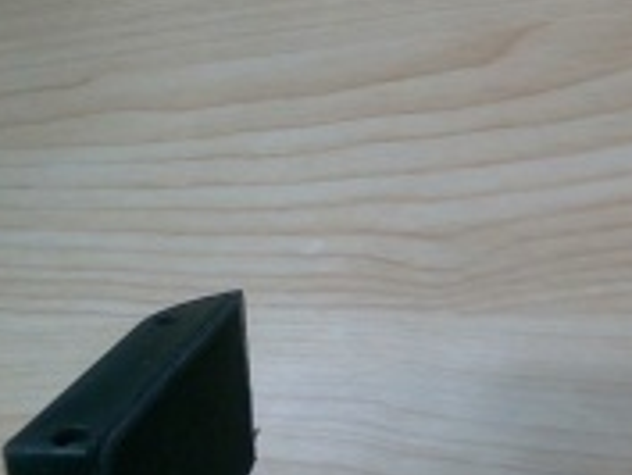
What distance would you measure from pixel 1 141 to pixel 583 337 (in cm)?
18.6

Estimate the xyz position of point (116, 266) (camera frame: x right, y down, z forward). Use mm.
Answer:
(-45, 7, 191)

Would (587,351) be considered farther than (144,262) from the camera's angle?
No

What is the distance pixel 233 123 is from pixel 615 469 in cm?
13.5

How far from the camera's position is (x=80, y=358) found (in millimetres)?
175

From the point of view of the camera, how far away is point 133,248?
0.632 feet

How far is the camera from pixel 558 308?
13.5 centimetres

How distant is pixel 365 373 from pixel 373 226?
0.119ft

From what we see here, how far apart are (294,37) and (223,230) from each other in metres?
0.070

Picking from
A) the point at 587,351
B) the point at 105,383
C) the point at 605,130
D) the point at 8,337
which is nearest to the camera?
the point at 105,383

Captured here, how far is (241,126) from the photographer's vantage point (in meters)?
0.208

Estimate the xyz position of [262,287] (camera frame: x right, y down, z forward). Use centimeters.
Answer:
(-1.1, 1.1, 16.8)

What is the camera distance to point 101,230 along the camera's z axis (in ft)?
0.663

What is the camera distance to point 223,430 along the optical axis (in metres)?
0.091

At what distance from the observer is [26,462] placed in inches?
2.66

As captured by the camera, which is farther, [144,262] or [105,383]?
[144,262]

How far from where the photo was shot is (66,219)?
0.691ft

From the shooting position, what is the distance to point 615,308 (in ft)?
0.428

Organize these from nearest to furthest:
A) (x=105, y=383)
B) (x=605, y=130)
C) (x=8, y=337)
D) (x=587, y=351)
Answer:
(x=105, y=383)
(x=587, y=351)
(x=605, y=130)
(x=8, y=337)

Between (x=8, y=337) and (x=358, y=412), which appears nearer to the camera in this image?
(x=358, y=412)

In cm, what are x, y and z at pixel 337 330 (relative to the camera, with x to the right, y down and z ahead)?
(0.5, 1.8, 15.2)

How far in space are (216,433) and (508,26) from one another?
140 millimetres

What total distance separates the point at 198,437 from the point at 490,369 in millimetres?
64
